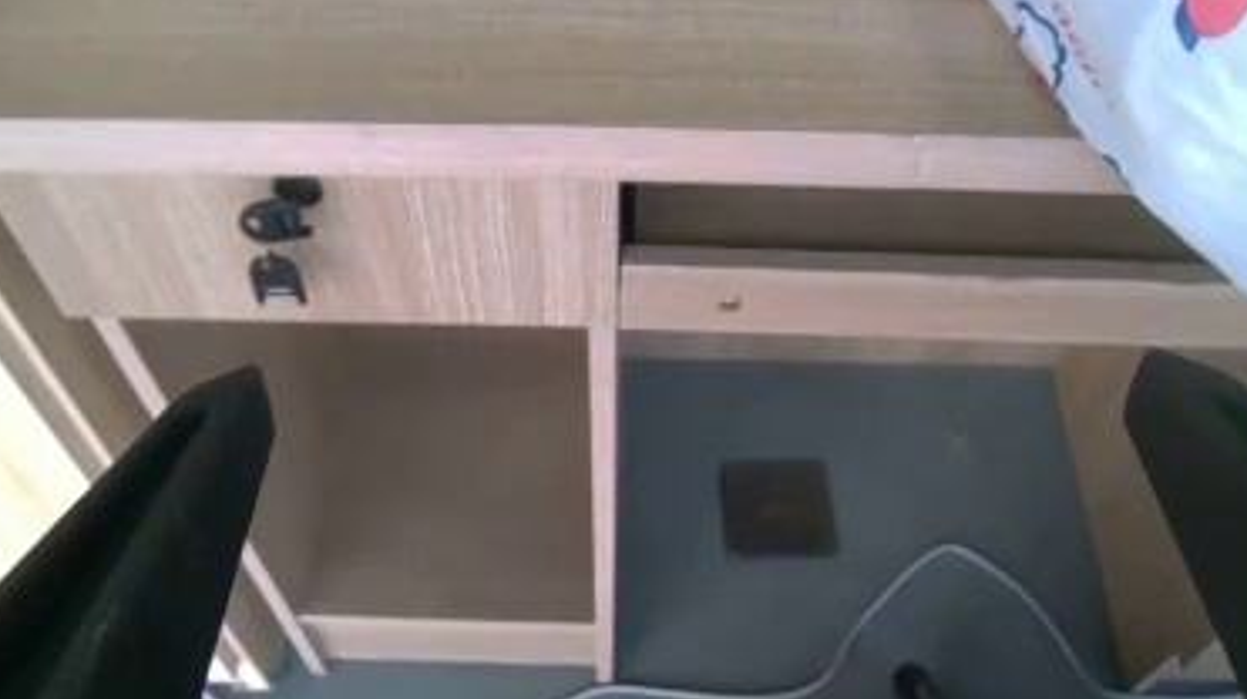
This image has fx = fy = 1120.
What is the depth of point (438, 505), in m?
1.008
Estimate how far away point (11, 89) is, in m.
0.456
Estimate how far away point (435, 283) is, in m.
0.543
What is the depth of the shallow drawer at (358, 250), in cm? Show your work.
Physical size ~ 28.0 cm
Edges: (20, 244), (608, 255)
Size in pixels = sqrt((608 - 20)**2 + (255 - 244)**2) = 588 px
Depth = focal length * physical size / size in pixels = 1120 * 28.0 / 588 = 53.3 cm
